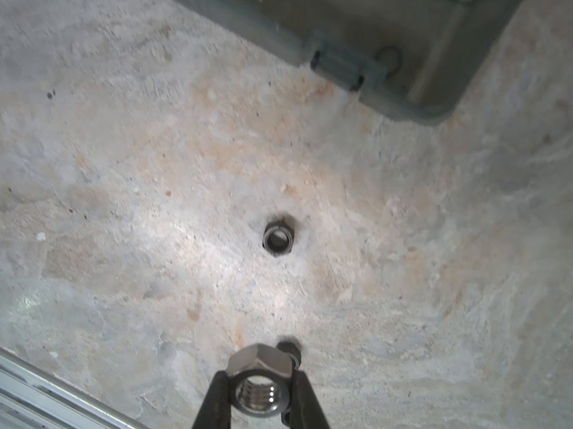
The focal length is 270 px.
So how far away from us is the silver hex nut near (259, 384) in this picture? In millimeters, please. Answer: Approximately 92 mm
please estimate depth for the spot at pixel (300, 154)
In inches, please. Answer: Approximately 7.2 in
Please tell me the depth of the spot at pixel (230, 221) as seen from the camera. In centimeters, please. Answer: Approximately 19.4 cm
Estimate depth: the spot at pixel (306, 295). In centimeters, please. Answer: Approximately 20.5 cm
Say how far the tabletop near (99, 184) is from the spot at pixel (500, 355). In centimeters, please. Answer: Approximately 32.4 cm
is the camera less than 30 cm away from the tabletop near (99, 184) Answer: Yes
